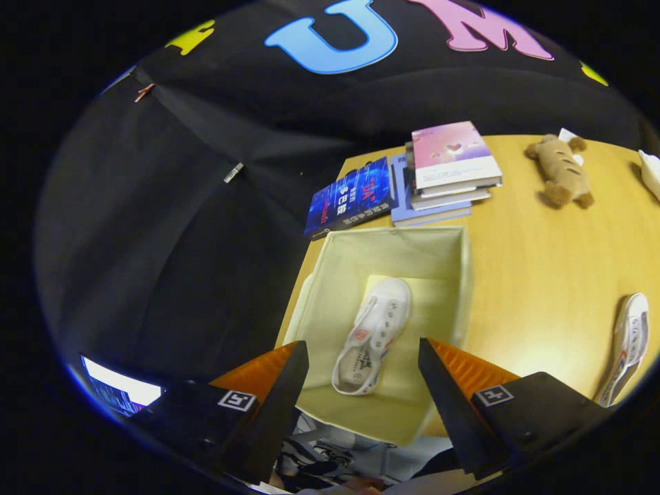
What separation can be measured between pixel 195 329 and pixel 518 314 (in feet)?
2.802

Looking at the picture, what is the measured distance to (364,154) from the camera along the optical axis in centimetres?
73.0

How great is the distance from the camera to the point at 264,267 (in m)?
0.811

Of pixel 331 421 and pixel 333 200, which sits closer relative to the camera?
pixel 331 421

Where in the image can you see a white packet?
(659,180)

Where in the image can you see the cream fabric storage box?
[457,274]

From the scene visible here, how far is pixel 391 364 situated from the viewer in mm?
324

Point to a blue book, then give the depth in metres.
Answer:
(351, 196), 0.520 metres

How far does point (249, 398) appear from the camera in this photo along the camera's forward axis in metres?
0.069

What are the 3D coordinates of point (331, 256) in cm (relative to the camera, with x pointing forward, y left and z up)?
(32.8, -0.1, -1.5)

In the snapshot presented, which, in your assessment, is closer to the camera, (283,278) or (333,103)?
(333,103)

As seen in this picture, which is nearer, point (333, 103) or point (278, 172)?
point (333, 103)

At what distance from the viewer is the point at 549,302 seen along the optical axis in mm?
211

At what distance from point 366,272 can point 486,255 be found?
0.226 meters

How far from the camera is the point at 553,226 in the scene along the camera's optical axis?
0.254 m

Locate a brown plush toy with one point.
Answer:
(561, 172)

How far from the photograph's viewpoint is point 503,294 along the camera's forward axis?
0.274m

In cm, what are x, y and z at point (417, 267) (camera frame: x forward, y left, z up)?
(34.3, -14.1, -3.6)

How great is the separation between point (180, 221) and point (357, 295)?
0.625 metres

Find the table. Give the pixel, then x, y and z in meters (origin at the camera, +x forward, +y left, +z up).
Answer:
[551, 261], at (0.236, -0.359, -0.022)

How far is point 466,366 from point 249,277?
2.530 ft

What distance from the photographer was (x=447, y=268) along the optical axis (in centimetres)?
30.9
